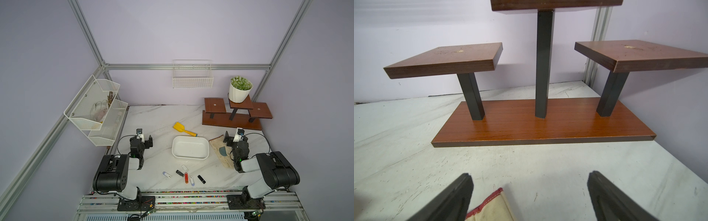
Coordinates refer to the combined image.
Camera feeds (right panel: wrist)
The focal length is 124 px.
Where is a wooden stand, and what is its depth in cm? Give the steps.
Pixel: (545, 124)
Opposite edges: (444, 124), (638, 118)
Span in the image = sqrt((638 - 444)^2 + (124 - 118)^2) = 194 px
True span ≈ 46.6 cm
Depth = focal length * true span / span in the image = 124 * 46.6 / 194 = 29.8 cm
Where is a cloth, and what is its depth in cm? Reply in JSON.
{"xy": [494, 204], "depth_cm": 16.5}
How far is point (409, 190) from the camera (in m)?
0.198
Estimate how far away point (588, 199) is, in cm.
18.4
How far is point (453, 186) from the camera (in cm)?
7.7
